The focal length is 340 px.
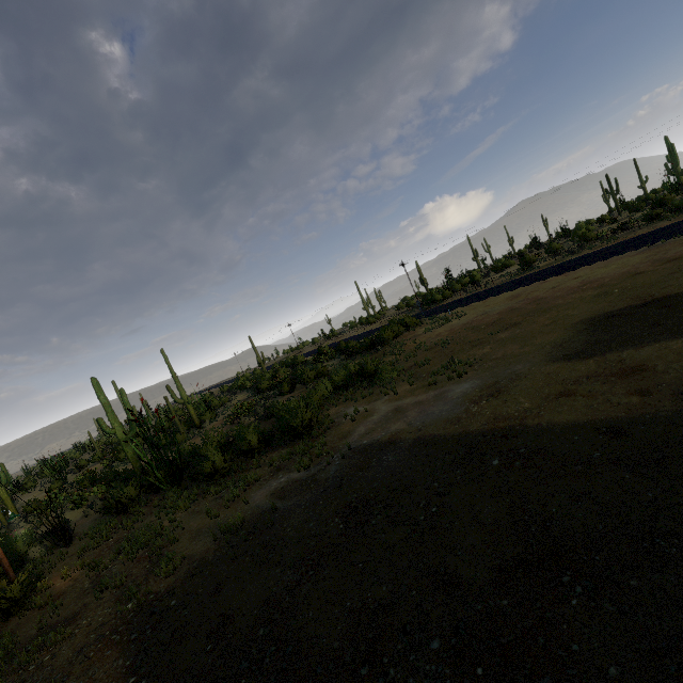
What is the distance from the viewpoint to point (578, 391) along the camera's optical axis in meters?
9.98

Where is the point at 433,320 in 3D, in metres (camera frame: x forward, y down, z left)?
(33.47, -2.04, -9.05)

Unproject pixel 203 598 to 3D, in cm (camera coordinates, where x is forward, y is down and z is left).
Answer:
(851, 639, 344)

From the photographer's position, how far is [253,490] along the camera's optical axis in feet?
46.0

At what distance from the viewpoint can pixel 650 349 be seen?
1029cm

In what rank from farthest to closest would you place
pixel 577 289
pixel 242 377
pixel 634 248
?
pixel 242 377
pixel 634 248
pixel 577 289

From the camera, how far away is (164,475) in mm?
19812

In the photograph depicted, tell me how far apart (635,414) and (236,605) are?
1005 centimetres

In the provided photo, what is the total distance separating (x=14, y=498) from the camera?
58375 mm

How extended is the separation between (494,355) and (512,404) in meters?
6.26

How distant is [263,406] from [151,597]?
21457mm

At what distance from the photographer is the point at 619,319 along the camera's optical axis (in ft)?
45.8

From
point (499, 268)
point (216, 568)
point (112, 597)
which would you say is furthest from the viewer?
point (499, 268)

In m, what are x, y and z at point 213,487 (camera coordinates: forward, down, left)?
(16.16, 6.89, 6.03)

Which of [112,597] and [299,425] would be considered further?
[299,425]

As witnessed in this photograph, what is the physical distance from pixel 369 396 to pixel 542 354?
9443mm

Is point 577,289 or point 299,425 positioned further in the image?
point 577,289

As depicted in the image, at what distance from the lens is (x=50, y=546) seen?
17.9 m

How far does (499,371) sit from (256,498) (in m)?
11.0

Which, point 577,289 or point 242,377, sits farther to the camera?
point 242,377

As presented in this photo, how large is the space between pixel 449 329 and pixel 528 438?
20.2 metres

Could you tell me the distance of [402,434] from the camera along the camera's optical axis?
12688mm

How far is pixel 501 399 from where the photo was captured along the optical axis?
461 inches
